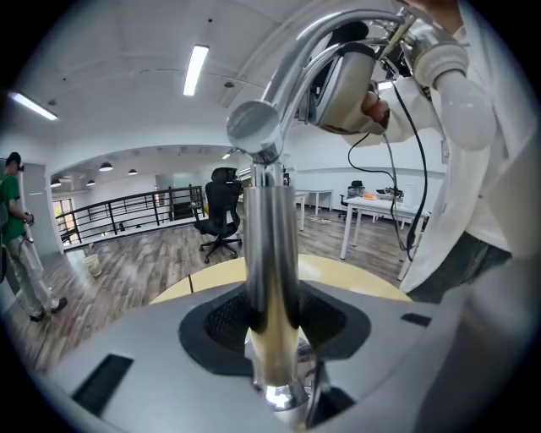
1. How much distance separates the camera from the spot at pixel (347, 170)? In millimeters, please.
Roughly 3447 millimeters.
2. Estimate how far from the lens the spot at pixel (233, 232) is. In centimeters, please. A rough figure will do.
Roughly 163 centimeters.
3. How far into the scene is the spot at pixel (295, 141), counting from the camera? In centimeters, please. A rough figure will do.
Roughly 451 centimeters.
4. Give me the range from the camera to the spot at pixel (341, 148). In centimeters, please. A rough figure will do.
Roughly 331 centimeters.
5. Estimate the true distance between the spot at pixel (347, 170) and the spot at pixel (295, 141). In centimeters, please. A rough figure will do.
Roughly 232 centimeters.
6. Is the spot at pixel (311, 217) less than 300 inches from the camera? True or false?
True.
